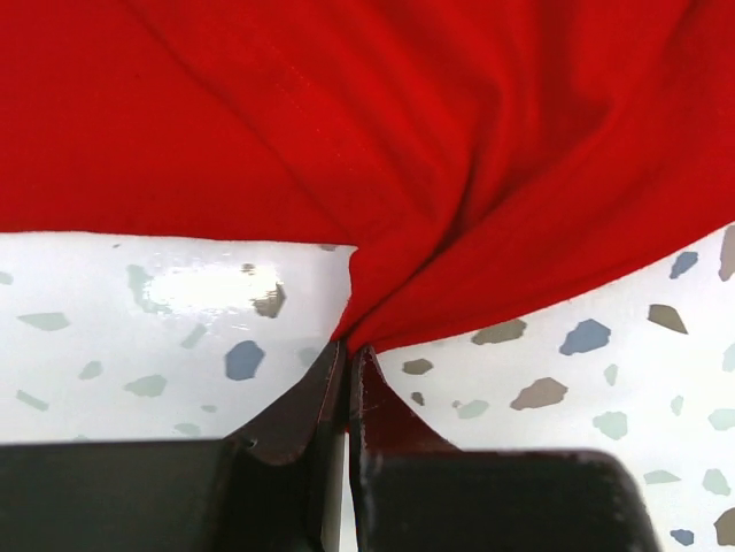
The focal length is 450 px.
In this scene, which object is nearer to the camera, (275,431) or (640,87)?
(275,431)

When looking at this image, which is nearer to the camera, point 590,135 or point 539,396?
point 590,135

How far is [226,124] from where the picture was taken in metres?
0.133

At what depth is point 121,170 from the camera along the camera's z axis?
0.435ft

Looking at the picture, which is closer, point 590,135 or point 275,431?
point 275,431

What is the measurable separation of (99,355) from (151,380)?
0.061 ft

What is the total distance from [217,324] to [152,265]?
28 mm

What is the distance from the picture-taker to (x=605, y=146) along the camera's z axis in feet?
0.461

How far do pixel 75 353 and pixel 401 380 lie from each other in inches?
4.37

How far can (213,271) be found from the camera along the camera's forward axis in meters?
0.145

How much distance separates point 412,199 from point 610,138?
65mm

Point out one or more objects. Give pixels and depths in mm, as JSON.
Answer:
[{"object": "cloth", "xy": [380, 138], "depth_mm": 138}]

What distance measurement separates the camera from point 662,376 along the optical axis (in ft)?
0.544

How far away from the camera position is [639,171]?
5.63 inches

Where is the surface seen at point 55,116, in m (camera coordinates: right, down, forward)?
(-0.092, -0.047, 0.128)

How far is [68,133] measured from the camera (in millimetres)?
129

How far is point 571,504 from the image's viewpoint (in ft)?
0.101

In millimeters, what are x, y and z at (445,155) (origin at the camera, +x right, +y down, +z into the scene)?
(22, -39, 140)
